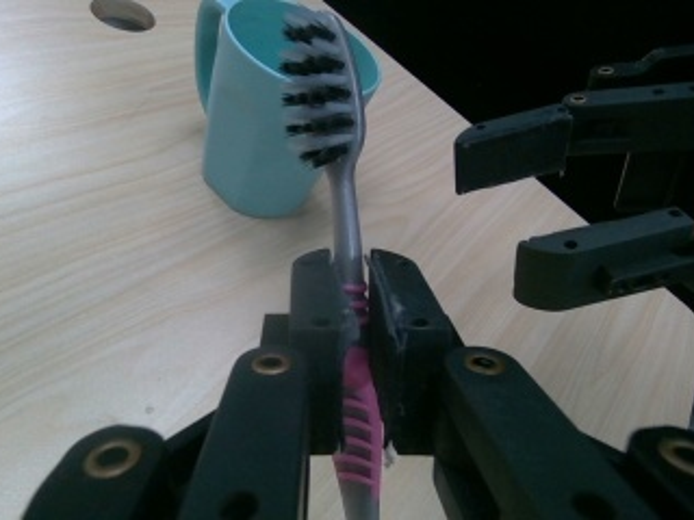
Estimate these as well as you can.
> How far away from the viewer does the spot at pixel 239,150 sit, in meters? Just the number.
0.256
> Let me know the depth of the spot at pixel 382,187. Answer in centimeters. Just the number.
37.2
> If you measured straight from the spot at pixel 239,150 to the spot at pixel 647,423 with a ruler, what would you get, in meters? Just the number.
0.326
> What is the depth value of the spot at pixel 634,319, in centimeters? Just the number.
41.0
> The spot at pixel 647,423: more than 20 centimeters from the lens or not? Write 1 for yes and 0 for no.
1
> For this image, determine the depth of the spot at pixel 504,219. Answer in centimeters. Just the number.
41.8
